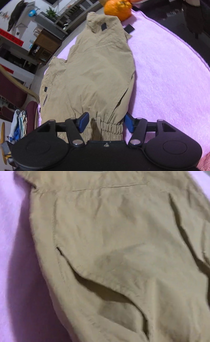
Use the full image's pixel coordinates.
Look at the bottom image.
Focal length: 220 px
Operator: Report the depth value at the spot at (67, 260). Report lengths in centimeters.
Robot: That's 15.2 cm.
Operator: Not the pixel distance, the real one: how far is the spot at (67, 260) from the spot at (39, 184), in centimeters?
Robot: Around 10.3 cm.
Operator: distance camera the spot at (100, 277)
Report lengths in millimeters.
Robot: 150 mm or so.
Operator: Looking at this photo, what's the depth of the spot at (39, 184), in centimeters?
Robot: That's 20.6 cm.
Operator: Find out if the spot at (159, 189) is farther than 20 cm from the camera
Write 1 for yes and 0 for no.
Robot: 1
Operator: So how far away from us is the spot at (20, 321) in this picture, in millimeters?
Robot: Close to 139 mm.
